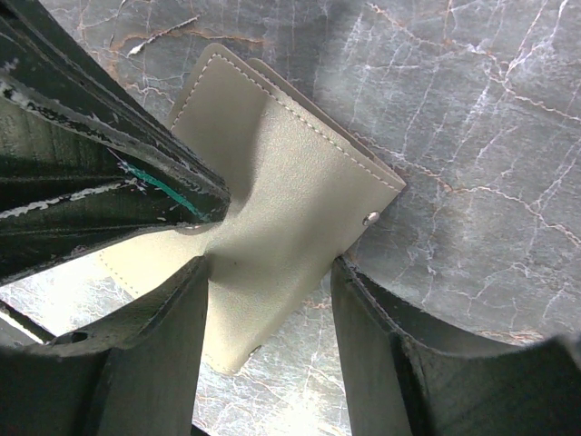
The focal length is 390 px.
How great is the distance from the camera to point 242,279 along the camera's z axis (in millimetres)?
147

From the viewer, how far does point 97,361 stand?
54 mm

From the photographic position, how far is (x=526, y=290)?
0.140m

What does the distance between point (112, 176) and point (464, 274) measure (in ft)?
0.400

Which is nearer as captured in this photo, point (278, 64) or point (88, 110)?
point (88, 110)

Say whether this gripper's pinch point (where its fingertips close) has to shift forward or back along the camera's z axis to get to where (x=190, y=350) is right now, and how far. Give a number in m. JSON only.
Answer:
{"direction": "back", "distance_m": 0.039}

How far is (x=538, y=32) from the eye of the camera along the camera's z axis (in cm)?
12.2

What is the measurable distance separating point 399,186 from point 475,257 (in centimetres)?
4.0

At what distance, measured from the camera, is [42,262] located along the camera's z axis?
0.338 ft

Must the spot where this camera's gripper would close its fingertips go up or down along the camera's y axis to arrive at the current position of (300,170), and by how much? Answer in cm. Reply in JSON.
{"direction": "up", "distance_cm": 3.3}

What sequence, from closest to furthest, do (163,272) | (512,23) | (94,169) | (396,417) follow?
1. (396,417)
2. (94,169)
3. (512,23)
4. (163,272)

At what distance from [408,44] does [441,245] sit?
7.0cm

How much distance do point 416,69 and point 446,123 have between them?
0.068 feet

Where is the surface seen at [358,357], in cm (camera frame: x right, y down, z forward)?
(1.7, 3.6, 10.2)

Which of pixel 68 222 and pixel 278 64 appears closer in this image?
pixel 68 222

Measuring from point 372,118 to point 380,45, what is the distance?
0.94 inches

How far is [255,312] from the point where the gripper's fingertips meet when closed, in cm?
2.0

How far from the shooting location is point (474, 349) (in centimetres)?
6.6

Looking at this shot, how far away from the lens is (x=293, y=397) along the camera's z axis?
0.173m

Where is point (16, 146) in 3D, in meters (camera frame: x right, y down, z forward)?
(-0.061, -0.016, 0.084)

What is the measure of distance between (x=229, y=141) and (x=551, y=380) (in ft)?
0.373

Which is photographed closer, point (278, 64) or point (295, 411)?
point (278, 64)

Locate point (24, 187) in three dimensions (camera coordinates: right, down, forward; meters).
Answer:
(-0.064, -0.007, 0.091)

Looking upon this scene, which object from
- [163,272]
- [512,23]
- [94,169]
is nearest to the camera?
[94,169]

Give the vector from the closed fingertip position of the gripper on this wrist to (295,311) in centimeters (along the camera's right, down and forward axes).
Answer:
(1.0, 2.1, 1.4)

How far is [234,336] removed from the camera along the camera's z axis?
157 millimetres

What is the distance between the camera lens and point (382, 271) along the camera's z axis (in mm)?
151
